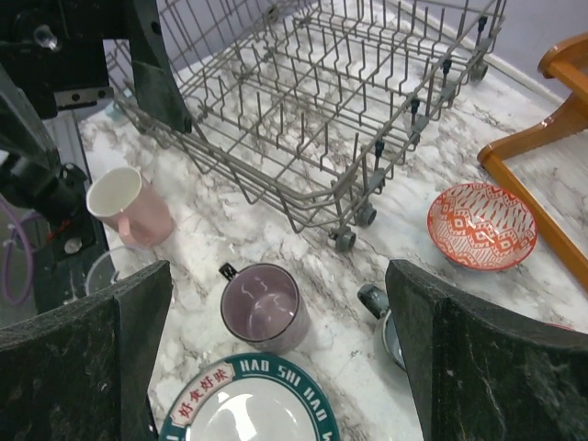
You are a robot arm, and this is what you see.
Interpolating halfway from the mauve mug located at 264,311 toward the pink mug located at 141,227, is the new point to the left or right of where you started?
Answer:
Left.
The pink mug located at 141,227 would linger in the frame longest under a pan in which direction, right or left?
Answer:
Left.
